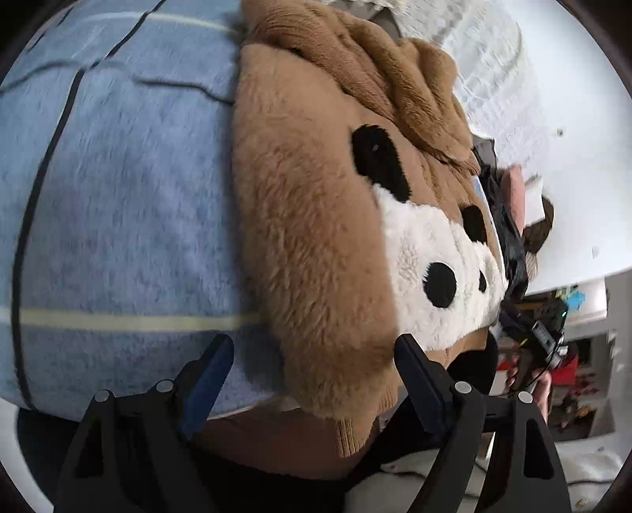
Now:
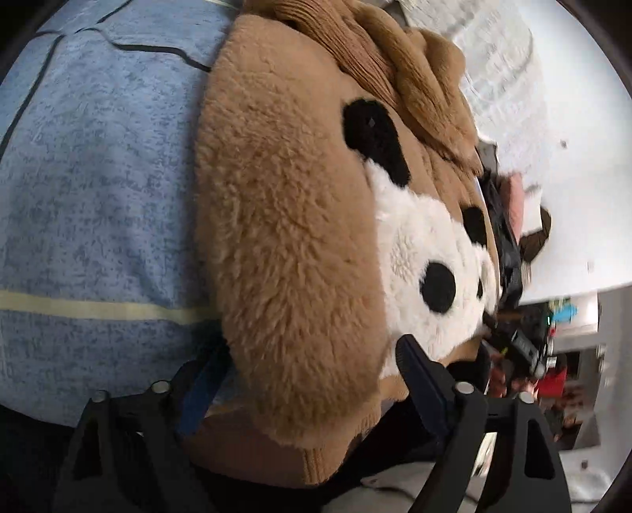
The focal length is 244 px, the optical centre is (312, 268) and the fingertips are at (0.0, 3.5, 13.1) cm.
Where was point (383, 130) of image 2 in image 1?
[385, 152]
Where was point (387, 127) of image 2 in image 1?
[388, 149]
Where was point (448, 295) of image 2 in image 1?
[449, 291]
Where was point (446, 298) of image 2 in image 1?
[447, 294]
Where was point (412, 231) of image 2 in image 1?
[414, 239]
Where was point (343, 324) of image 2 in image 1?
[366, 317]
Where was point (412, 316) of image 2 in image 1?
[418, 311]
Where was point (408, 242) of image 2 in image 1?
[411, 249]
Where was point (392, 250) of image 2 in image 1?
[398, 258]
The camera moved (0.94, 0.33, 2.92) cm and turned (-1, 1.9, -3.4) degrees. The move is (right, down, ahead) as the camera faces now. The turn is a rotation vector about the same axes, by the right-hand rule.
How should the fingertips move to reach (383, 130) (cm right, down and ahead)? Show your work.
In image 1: (385, 152)
Lens distortion: too large to triangulate
Estimated depth: about 14.3 cm
Right of the camera: about 4.9 cm
Down from the camera: about -9.5 cm
From the fingertips = (right, down, depth) - fingertips = (4.9, -9.5, 14.3) - (0.0, 3.5, 13.1) = (4.9, -13.0, 1.2) cm
Between the fingers? no
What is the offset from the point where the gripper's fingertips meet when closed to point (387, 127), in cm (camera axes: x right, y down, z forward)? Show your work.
In image 1: (388, 149)
Lens distortion: too large to triangulate
Estimated depth: about 14.5 cm
Right of the camera: about 5.3 cm
Down from the camera: about -9.9 cm
From the fingertips = (right, down, depth) - fingertips = (5.3, -9.9, 14.5) - (0.0, 3.5, 13.1) = (5.3, -13.4, 1.4) cm
Between the fingers? no
